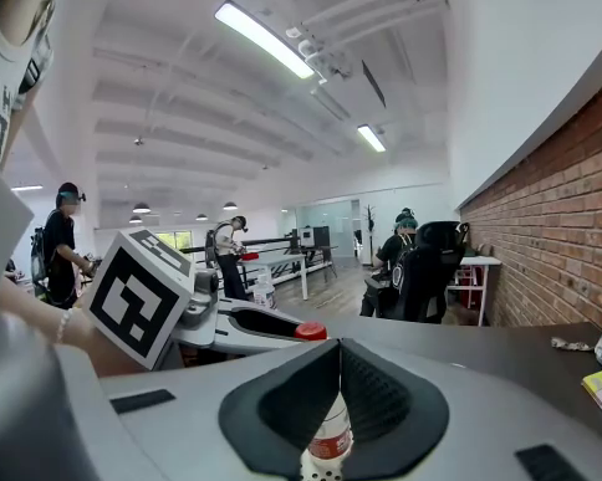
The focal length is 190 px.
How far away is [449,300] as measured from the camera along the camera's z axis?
2.075 metres

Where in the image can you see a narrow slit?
(338, 347)

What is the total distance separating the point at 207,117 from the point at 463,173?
15.056ft

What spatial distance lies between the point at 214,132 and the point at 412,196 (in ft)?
16.456

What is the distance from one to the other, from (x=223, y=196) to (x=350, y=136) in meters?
4.292

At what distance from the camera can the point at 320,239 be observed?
451.3 centimetres

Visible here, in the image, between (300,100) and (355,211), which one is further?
(355,211)

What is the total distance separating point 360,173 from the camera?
4.865 m

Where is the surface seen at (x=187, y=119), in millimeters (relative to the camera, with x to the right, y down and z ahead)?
(-2434, -2444, 3364)

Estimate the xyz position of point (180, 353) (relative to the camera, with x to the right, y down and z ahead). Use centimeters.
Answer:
(-8.7, 7.7, 11.3)

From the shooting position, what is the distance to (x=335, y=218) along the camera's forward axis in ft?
17.381

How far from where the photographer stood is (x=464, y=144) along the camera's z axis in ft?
5.101

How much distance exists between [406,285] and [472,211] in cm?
220.6

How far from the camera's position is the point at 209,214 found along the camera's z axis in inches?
230.43

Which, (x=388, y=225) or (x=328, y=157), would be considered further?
(x=328, y=157)

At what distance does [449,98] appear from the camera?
178.5 cm

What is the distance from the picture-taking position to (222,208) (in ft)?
19.482

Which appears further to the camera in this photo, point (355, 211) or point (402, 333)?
point (355, 211)

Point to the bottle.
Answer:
[330, 434]
